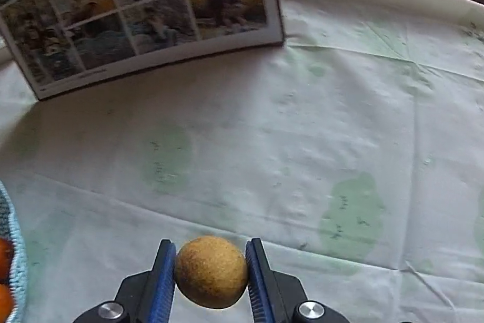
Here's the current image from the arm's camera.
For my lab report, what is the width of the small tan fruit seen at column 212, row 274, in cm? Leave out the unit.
2.7
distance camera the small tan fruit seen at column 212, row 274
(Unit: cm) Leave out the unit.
10.8
